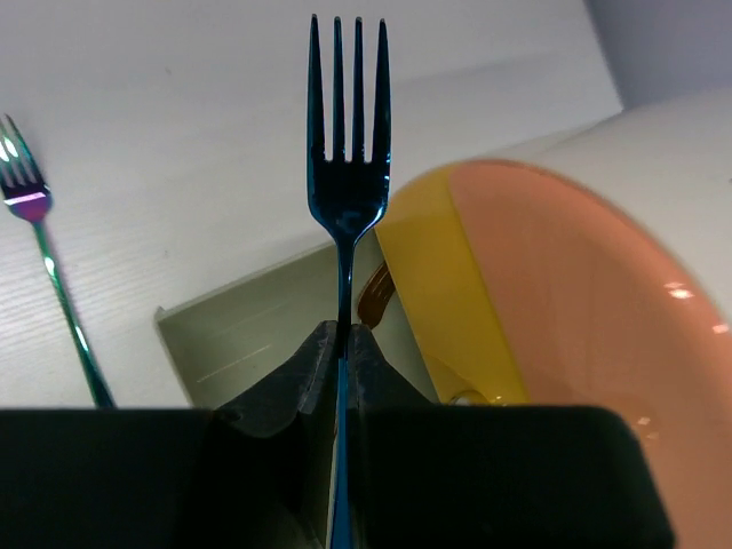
Q: The surface at <275, 337> and the dark blue fork near <347, 172>: distance (meters)? Return JSON.
A: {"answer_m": 0.208}
Q: At what distance from the camera does the dark blue fork near <347, 172> appear (meters)? Return JSON.
A: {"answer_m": 0.129}
Q: Please identify which of the surface at <666, 34> and the surface at <275, 337> is nearest the camera. Return JSON.
A: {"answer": "surface at <275, 337>"}
